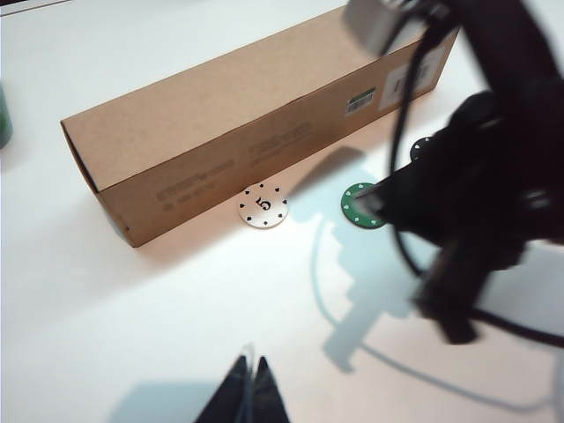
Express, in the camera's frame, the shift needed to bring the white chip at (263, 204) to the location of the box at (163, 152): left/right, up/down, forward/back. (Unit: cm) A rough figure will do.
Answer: 5 left / 3 up / 6 back
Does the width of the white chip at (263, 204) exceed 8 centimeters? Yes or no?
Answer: No
